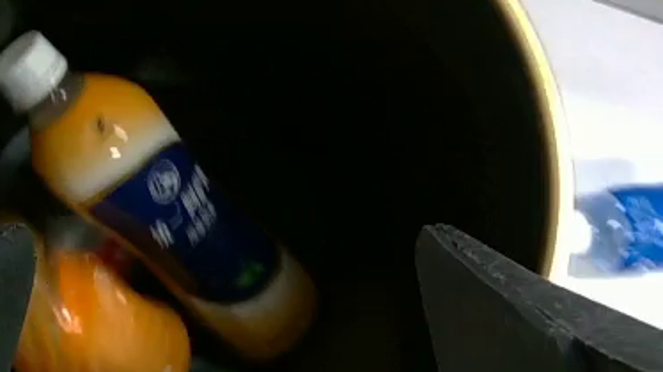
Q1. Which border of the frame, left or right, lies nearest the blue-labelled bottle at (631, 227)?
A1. Right

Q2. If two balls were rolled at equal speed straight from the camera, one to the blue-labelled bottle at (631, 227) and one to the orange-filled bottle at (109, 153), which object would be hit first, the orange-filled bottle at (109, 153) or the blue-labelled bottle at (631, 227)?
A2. The orange-filled bottle

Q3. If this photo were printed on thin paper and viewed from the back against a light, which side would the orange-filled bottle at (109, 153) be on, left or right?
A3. Right

